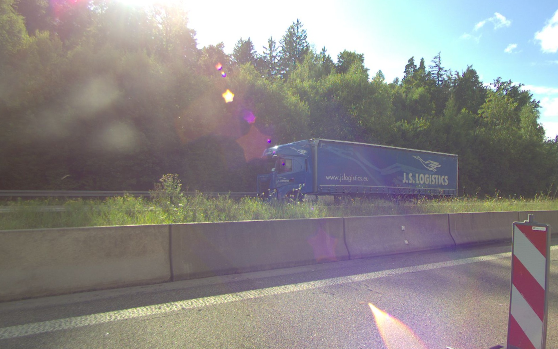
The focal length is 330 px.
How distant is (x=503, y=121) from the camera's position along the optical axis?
47130mm

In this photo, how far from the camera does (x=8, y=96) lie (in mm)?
21726

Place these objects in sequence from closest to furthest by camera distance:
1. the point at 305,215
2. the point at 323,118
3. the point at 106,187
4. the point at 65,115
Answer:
the point at 305,215
the point at 65,115
the point at 106,187
the point at 323,118

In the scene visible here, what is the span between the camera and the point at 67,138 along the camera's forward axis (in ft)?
76.0

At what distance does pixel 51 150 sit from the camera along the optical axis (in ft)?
72.4

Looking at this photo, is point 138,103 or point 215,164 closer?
point 138,103

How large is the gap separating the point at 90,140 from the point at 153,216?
830 inches

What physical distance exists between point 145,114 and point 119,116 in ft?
5.46

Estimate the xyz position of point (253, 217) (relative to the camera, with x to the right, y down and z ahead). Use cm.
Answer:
(-45, 78, 618)

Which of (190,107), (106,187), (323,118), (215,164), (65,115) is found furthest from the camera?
(323,118)

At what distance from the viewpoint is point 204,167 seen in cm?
2759

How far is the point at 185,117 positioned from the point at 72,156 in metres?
7.95

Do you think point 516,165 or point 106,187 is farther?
point 516,165

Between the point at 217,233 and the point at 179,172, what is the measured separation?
22.0 metres

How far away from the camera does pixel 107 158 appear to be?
79.0ft

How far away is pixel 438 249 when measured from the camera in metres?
7.75

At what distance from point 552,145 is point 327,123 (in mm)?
54577

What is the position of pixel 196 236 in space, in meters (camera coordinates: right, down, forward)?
(-1.37, 0.98, 5.61)

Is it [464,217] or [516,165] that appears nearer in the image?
[464,217]

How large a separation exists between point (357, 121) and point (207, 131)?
15.5 meters

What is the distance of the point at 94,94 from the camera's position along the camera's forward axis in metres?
23.0

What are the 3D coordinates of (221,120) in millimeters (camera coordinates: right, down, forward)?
(-4702, -4234, 28107)

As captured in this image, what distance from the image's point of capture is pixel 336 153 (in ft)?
68.0
